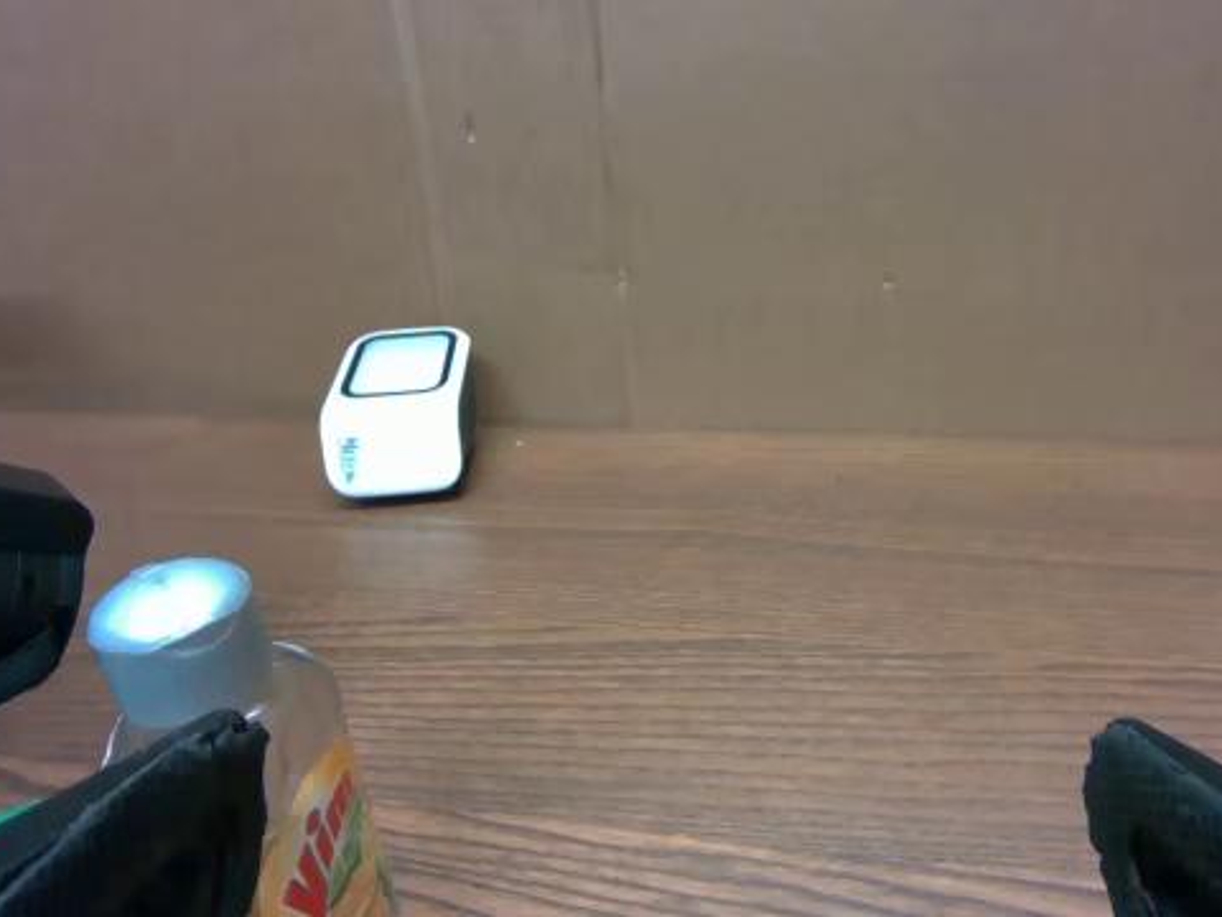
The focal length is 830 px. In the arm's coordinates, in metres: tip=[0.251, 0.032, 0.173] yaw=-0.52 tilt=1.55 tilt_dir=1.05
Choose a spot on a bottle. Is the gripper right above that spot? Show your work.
Bottle: pixel (187, 653)
Where the gripper would land: below the image
Error right in the image ≈ -0.105 m
Error up in the image ≈ 0.063 m
Image right, in the arm's axes = (cos(yaw), sin(yaw)) = (cos(-0.52), sin(-0.52)) = (0.868, -0.497)
Image up, in the arm's axes = (-sin(yaw), cos(yaw)) = (0.497, 0.868)
Move = error right × image right + error up × image up = -0.105 × (0.868, -0.497) + 0.063 × (0.497, 0.868) = (-0.060, 0.107) m
Goal = tip + move = (0.251, 0.032) + (-0.060, 0.107) = (0.191, 0.139) m
Distance to move = √((-0.060)² + 0.107²) = 0.123 m
Lined up (within 0.02 m)? 0.123 ≥ 0.02, so no
